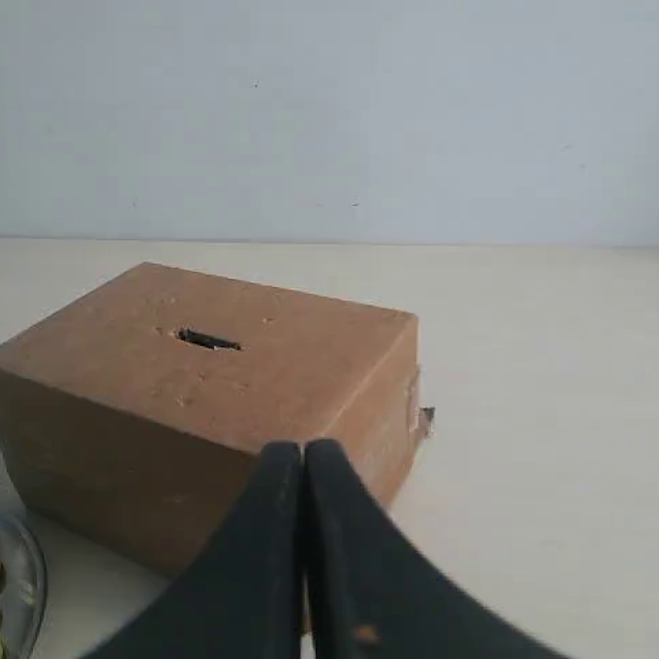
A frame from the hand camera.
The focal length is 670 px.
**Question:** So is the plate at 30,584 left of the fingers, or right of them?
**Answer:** Left, no doubt.

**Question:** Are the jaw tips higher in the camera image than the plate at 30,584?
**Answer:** Yes.

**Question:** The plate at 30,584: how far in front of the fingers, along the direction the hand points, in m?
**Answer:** It's 0.183 m.

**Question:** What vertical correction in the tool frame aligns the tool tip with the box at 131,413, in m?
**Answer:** Move the gripper 0.078 m down.

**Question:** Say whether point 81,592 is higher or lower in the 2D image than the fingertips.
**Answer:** Point 81,592 is lower in the 2D image.

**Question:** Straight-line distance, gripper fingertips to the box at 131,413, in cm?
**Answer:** approx 19.6 cm

